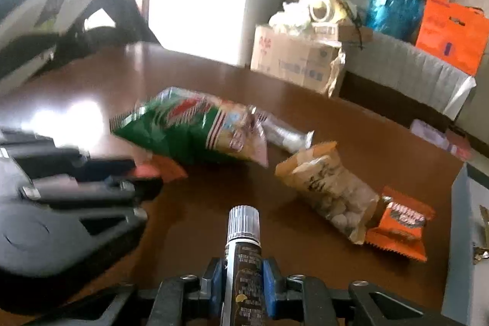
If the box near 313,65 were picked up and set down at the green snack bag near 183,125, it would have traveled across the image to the left.
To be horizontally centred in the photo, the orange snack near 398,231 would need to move left.
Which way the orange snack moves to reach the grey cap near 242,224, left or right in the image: left.
